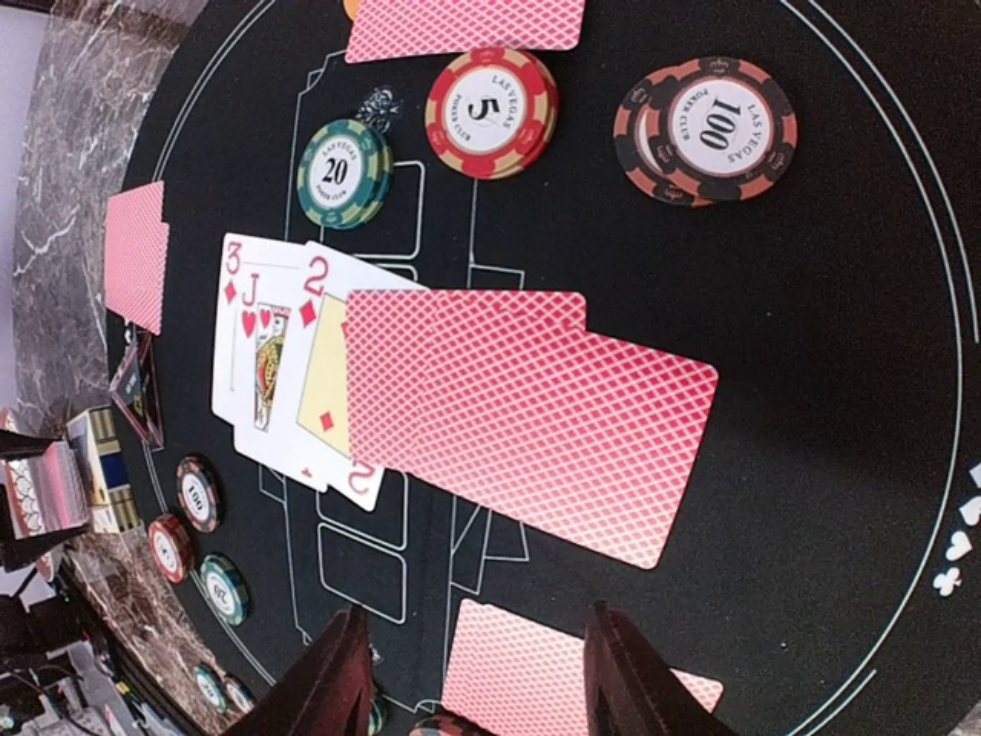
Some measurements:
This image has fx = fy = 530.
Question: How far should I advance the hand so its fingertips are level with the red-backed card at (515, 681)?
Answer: Approx. 1.7 inches.

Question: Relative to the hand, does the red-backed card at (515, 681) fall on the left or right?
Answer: Right.

